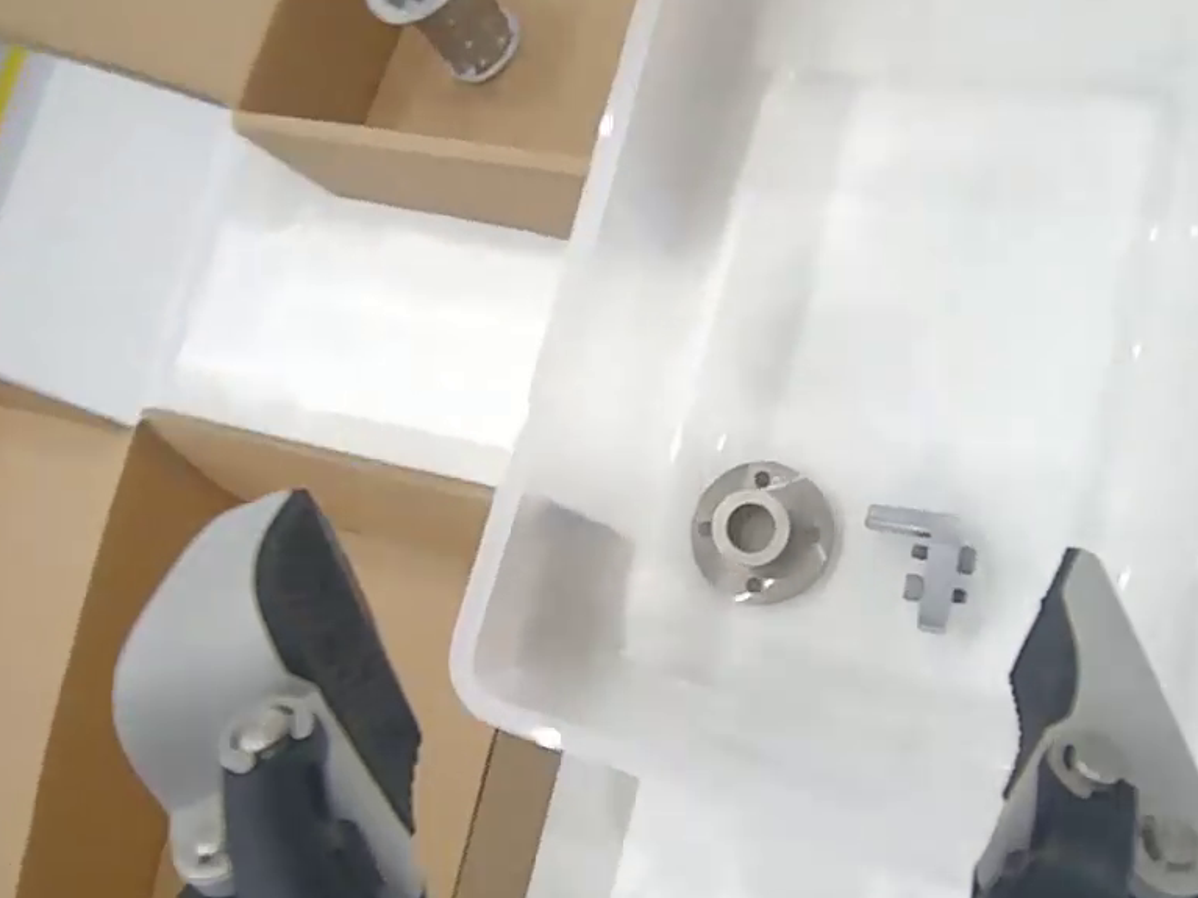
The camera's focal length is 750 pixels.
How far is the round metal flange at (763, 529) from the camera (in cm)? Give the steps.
True size: about 5.4 cm
Opposite edges: (763, 461), (763, 603)
Size in the image = 603 - 461 = 142 px
Distance from the camera = focal length * true size / size in the image = 750 * 5.4 / 142 = 28.5 cm
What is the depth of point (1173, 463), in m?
0.253
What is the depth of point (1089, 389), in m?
0.264
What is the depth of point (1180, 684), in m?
0.242
